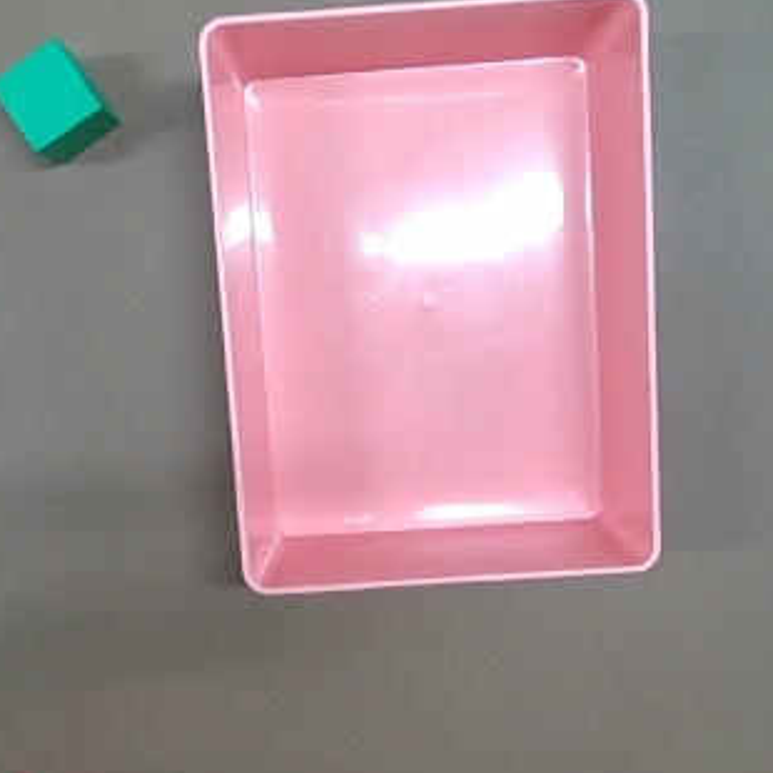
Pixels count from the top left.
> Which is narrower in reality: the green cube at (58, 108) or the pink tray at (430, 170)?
the green cube
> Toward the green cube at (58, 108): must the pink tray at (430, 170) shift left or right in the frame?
left
